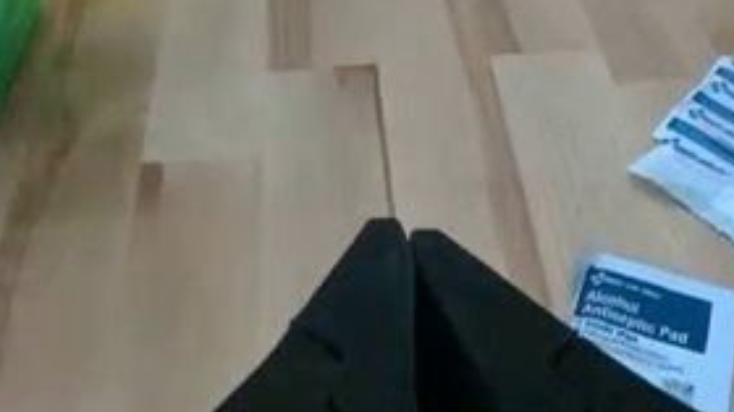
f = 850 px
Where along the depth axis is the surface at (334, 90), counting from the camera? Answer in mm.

Around 320 millimeters.

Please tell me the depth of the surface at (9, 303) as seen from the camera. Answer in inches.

I'd estimate 10.4 inches.

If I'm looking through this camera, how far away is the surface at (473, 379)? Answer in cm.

The camera is 7.6 centimeters from the surface at (473, 379).

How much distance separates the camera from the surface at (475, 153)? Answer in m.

I'd say 0.298 meters.

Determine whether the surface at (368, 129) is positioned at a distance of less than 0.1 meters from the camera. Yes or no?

No

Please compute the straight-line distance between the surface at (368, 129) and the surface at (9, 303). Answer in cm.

Looks like 13.2 centimeters.

